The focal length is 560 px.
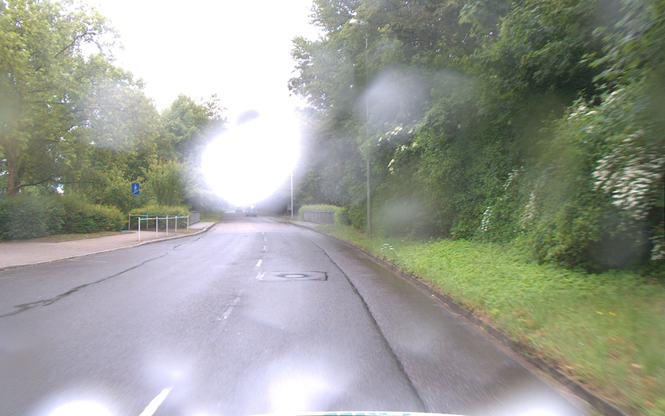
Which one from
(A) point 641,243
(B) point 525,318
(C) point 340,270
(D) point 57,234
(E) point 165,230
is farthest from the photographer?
(E) point 165,230

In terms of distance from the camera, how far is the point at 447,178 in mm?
16712

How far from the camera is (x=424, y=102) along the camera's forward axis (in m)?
20.3

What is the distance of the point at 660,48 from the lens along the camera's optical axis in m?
7.13

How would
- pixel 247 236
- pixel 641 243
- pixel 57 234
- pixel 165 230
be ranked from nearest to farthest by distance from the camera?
pixel 641 243
pixel 57 234
pixel 247 236
pixel 165 230

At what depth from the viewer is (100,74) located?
25794 millimetres

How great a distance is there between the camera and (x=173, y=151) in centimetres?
6103

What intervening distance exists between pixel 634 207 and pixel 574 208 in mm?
1069

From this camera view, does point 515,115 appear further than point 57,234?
No

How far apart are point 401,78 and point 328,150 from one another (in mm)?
17024

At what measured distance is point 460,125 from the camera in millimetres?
17576

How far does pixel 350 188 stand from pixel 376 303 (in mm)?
26069

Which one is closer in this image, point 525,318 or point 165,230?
point 525,318

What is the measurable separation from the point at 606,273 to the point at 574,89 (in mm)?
6936

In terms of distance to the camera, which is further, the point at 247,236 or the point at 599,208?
the point at 247,236

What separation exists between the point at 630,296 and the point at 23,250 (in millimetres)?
20352

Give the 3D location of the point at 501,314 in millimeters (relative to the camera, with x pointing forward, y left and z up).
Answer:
(7158, -2090, -1337)

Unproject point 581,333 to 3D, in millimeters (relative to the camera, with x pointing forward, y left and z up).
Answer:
(5613, -2448, -1234)

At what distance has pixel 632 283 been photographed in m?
7.79

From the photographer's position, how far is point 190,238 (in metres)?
29.1

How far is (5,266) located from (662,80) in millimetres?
16681

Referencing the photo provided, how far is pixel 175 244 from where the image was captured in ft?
81.2

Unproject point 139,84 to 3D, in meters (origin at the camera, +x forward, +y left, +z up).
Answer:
(27.14, 9.61, 5.56)
